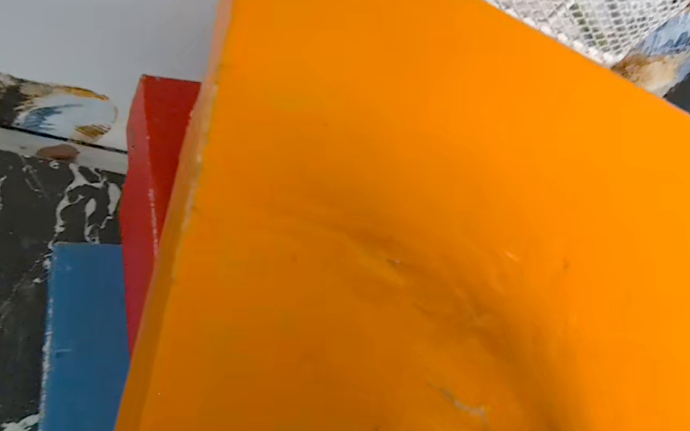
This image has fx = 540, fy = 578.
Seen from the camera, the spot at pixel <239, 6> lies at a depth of 12.1 centimetres.
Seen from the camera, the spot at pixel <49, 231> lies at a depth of 43.4 centimetres.
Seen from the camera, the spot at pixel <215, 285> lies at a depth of 9.8 centimetres.
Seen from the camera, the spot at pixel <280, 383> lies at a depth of 9.6 centimetres.
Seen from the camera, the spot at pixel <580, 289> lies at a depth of 13.1 centimetres.
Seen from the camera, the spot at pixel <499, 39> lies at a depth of 15.2 centimetres.
